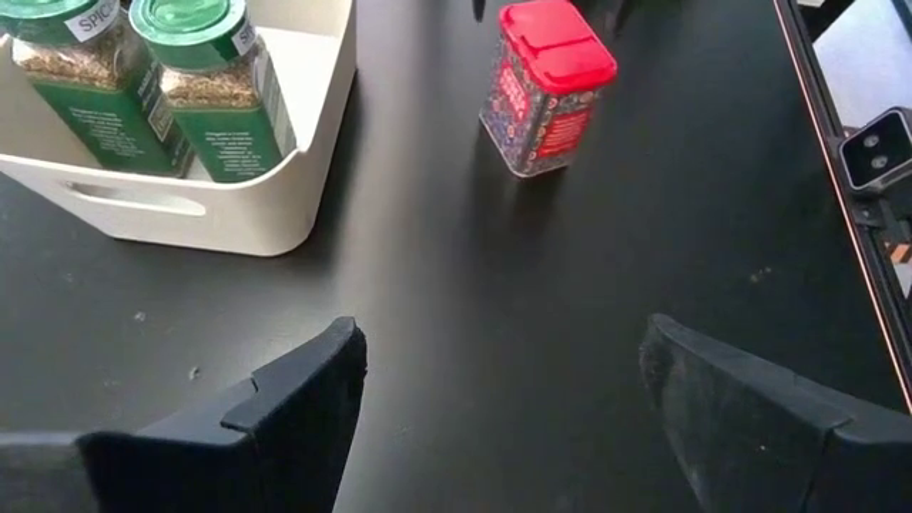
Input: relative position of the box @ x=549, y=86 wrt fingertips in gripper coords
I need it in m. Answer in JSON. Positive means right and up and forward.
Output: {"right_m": 0.036, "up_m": 0.060, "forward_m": 0.161}
